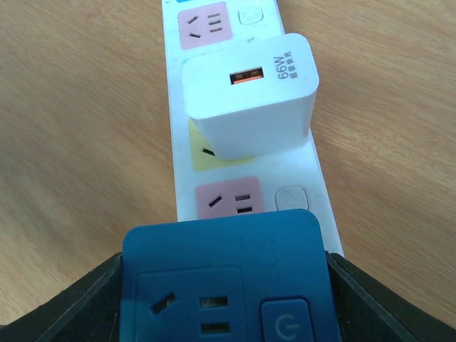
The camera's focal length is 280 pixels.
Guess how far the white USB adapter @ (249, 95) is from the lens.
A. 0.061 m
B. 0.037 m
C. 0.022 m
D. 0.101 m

D

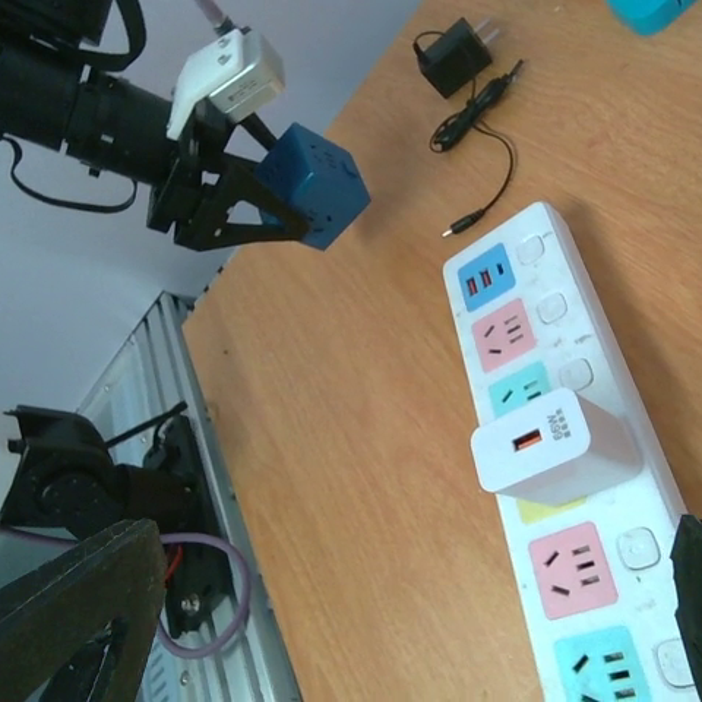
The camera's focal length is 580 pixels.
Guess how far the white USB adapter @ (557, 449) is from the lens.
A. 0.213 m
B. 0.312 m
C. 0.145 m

A

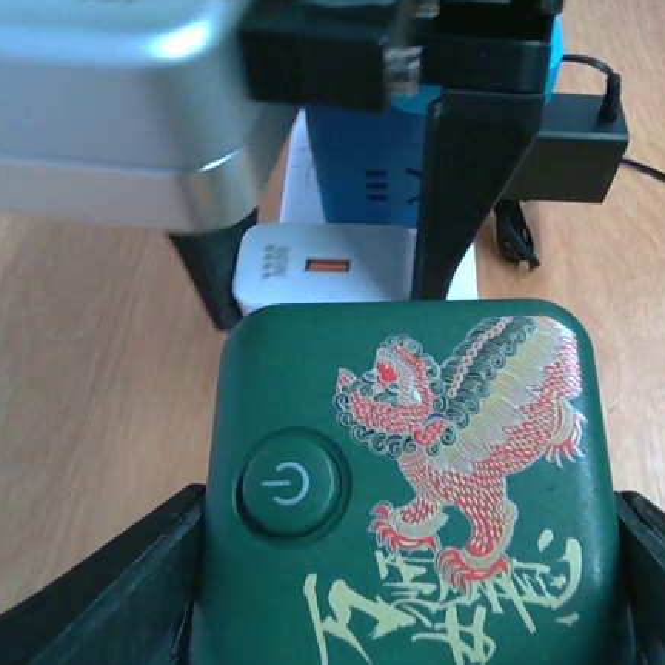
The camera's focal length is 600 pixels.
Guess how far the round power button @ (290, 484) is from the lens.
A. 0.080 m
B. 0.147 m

A

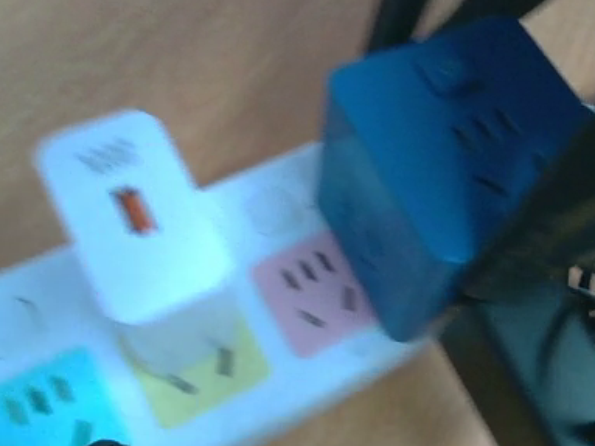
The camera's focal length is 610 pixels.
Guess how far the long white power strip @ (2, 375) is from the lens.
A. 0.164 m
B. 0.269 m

A

